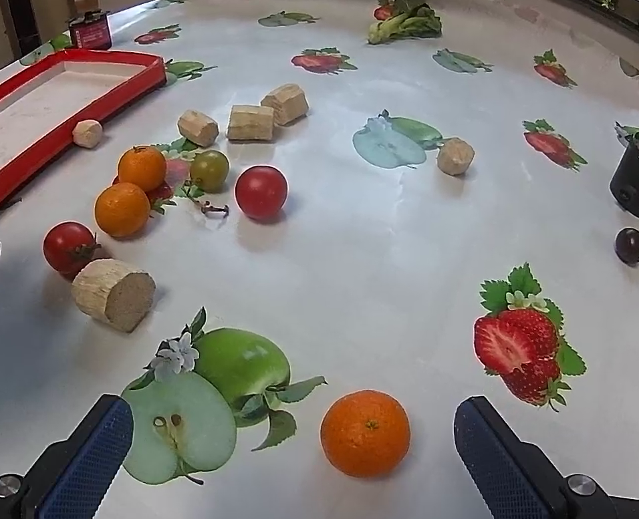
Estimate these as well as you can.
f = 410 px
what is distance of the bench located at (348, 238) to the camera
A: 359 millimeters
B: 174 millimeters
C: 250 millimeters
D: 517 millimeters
C
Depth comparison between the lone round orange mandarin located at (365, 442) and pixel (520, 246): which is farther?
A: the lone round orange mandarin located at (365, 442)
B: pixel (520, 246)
B
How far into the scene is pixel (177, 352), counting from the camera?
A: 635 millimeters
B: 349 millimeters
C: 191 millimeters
C
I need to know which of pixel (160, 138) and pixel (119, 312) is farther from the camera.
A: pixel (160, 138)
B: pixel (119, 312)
A
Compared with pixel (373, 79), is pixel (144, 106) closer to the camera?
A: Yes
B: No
A
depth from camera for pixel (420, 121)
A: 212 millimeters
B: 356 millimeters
B
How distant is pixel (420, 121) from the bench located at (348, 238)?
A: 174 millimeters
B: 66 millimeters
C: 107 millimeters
A
